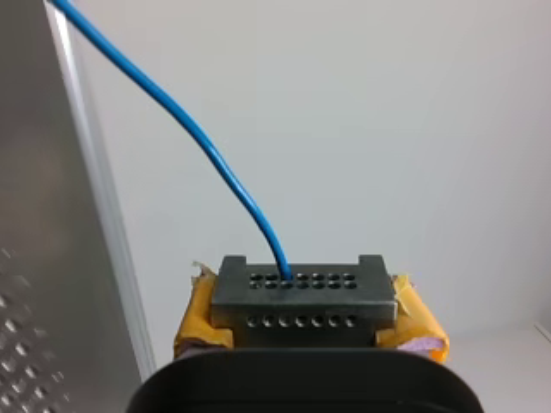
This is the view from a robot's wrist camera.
which nearer pixel x=297, y=293 vs pixel x=329, y=188:
Pixel x=297, y=293.
depth reading for pixel x=441, y=193:
1188 millimetres.
pixel x=539, y=190 z-depth:
1256 millimetres.
estimated depth of pixel x=297, y=202:
1103 millimetres.
